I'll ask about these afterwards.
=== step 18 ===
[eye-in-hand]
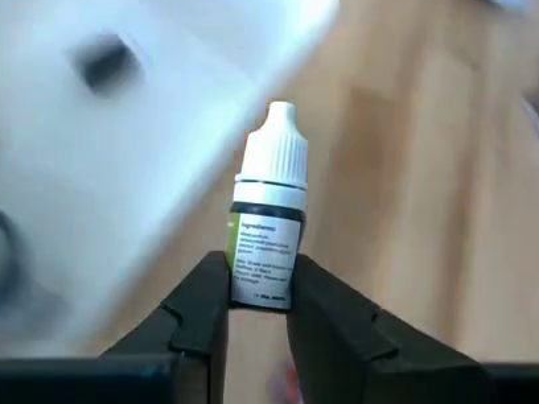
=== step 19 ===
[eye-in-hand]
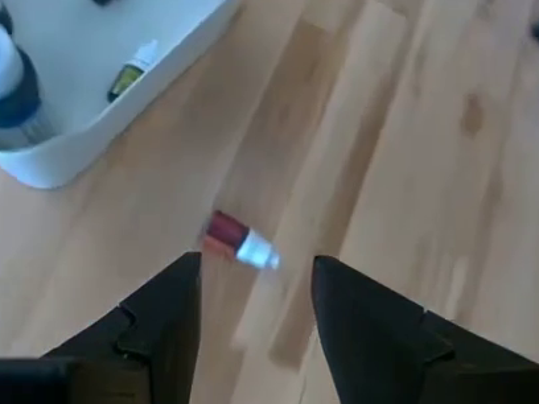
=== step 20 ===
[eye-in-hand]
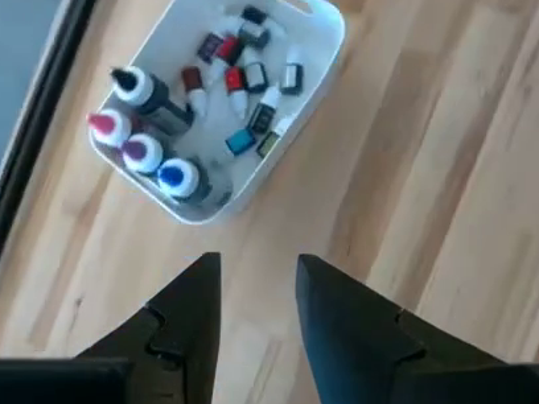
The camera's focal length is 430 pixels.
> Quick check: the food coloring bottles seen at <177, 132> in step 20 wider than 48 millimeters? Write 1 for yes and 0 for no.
0
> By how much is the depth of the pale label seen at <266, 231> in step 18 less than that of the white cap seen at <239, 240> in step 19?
157 millimeters.
